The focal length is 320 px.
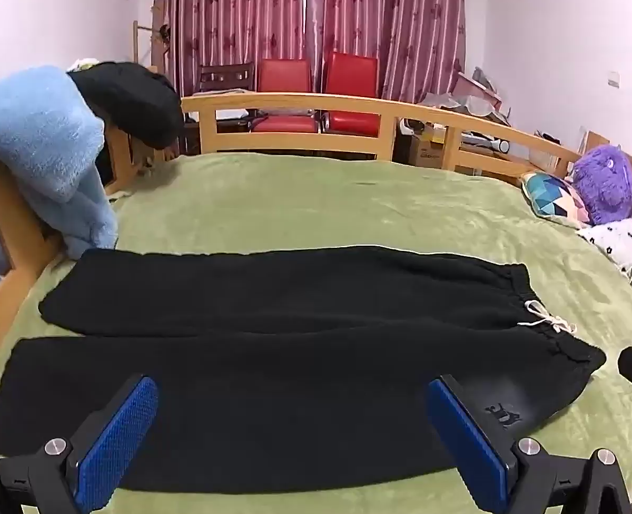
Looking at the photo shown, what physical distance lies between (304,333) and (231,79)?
2.209 metres

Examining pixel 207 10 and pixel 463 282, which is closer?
pixel 463 282

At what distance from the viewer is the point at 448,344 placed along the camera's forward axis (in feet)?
1.369

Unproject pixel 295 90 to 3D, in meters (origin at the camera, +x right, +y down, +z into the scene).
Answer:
(-0.123, -1.143, 2.027)

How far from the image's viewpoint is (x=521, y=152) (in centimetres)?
176.8

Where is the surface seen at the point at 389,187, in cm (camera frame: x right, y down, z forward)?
(23.0, -21.7, 98.5)

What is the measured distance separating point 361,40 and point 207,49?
3.674 feet

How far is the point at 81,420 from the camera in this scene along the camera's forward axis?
0.281 m

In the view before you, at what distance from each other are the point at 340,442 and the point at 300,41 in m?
2.434

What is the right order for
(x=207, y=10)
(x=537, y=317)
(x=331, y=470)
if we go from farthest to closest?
(x=207, y=10), (x=537, y=317), (x=331, y=470)

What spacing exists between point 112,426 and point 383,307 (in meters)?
0.478

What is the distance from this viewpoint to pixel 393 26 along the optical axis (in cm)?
195.6

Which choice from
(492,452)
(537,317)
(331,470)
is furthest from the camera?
(537,317)

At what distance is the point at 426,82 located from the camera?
7.320 feet

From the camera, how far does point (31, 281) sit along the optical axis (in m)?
0.476

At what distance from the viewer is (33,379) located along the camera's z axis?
30.3 cm

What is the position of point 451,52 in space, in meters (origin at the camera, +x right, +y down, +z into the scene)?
(1.107, -1.656, 2.075)

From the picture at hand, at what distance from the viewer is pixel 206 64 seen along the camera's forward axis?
2004 millimetres

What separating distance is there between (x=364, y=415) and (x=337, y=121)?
5.787ft

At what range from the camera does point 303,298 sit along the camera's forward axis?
0.525 metres

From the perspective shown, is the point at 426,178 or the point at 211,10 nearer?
the point at 426,178

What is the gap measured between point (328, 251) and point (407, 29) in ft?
7.592

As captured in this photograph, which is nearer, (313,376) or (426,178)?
(313,376)
